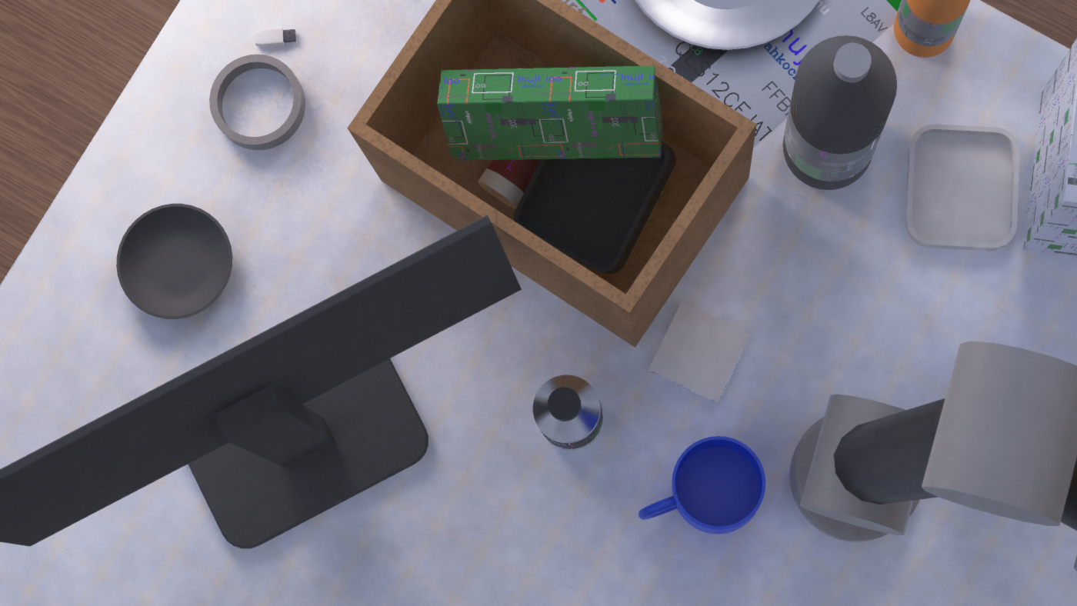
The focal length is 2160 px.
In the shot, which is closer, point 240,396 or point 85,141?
point 240,396

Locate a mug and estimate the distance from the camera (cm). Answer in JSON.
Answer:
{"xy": [714, 486], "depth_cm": 205.0}

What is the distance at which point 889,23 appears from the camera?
83.22 inches

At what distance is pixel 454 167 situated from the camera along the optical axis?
211.7 centimetres

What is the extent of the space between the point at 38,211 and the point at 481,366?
1.062m

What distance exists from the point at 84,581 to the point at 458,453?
0.382 meters

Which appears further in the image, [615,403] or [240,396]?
[615,403]

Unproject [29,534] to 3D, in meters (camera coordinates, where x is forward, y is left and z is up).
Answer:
(1.909, 0.451, -0.205)

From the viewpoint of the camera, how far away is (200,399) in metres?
1.739

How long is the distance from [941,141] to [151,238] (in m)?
0.777

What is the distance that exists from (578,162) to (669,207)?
0.345 ft

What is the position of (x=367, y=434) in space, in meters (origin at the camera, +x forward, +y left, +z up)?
(2.074, 0.165, -0.127)

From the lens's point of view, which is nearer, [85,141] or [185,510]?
[185,510]

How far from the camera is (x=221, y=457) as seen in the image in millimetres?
2080

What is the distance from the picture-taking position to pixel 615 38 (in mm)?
1903

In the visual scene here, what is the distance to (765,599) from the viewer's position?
203.4cm

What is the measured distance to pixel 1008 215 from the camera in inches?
81.62

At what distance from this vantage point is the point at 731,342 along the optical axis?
6.775 feet
